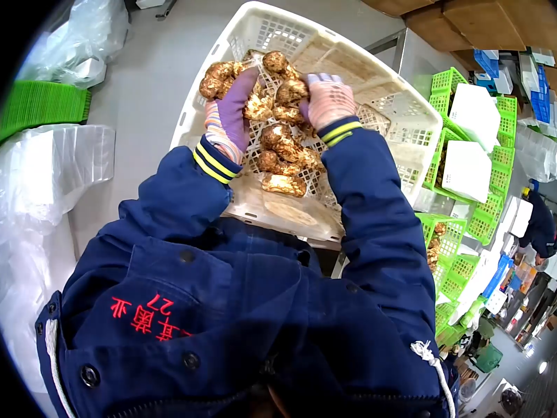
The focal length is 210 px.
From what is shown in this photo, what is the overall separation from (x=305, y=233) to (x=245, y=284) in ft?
0.648

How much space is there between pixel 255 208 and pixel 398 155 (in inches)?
14.82

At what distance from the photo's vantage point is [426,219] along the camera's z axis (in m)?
0.477

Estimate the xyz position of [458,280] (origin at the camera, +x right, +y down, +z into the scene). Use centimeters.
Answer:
(73.6, 29.2, 61.3)

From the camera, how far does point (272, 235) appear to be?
42.7 centimetres

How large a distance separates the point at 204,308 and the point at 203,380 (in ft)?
0.265

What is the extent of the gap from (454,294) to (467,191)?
0.454 meters

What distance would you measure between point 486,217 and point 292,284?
0.839m

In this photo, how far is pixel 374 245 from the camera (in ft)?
0.910

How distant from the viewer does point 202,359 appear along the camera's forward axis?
104 millimetres

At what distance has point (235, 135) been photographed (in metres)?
0.252

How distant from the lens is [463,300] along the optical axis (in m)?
1.080

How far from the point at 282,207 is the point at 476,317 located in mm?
2147

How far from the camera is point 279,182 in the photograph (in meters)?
0.459

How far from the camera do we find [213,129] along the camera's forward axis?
0.249 metres

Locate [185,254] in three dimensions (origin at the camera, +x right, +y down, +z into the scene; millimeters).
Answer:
(-88, 41, 183)

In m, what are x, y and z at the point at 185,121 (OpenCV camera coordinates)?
(-0.142, -0.131, 0.281)

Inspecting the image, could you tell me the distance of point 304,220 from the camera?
15.66 inches
